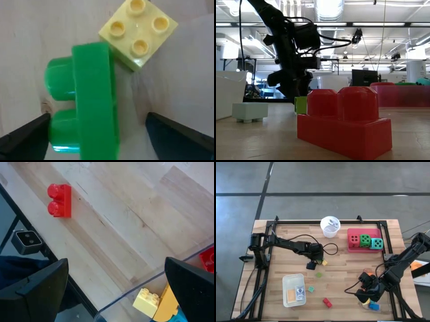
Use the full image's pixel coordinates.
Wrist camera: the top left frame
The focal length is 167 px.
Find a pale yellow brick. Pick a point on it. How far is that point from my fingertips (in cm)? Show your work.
Where the fingertips would meet: pixel (101, 119), depth ≈ 11.0 cm
Pale yellow brick: pixel (138, 29), depth ≈ 8.6 cm
Ahead = object depth − fingertip depth = 8.6 − 11.0 = -2.4 cm
Right of the fingertips ≈ 1.7 cm
Down from the fingertips ≈ -5.1 cm
Straight-line distance = √(ahead² + right² + down²) = √((-2.4)² + 1.7² + (-5.1)²) = 5.9 cm
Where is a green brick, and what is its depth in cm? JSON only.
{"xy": [87, 125], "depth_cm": 7.7}
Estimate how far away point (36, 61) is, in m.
0.114
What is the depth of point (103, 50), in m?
0.075
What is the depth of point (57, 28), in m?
0.112
